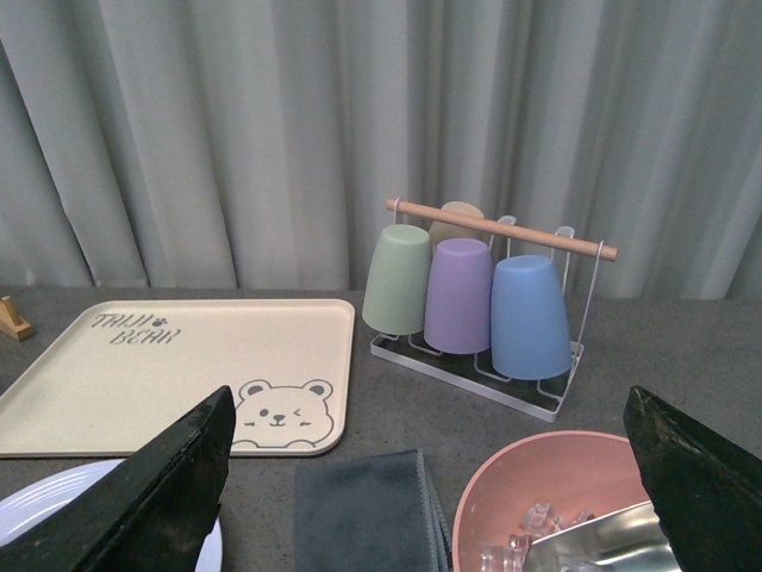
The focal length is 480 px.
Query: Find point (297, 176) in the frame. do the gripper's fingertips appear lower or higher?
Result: lower
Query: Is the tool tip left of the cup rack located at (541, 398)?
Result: yes
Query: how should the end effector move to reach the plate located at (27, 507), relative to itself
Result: left 29.8 cm, then down 27.4 cm, then forward 16.8 cm
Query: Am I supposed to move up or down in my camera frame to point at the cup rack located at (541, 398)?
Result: down
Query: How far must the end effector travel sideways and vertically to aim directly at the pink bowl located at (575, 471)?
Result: right 13.8 cm, then down 22.7 cm
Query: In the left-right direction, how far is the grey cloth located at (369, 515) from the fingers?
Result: left 1.9 cm
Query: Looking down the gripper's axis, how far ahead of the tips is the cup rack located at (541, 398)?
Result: around 30.6 cm
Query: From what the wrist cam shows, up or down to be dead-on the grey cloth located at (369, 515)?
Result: down
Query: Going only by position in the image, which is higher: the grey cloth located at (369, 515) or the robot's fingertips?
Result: the robot's fingertips
